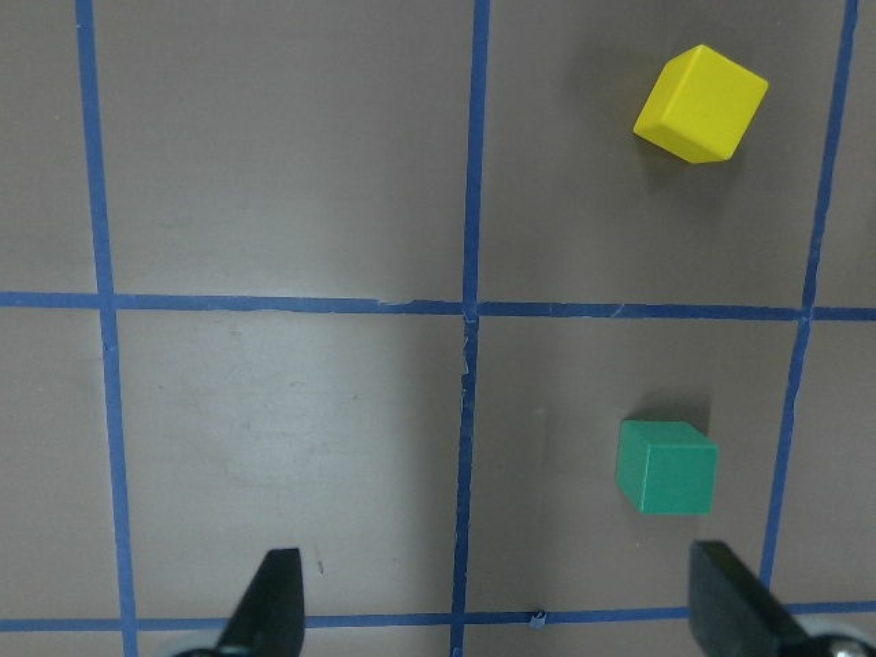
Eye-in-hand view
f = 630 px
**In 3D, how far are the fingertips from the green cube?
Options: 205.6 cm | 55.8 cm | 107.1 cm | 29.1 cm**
29.1 cm

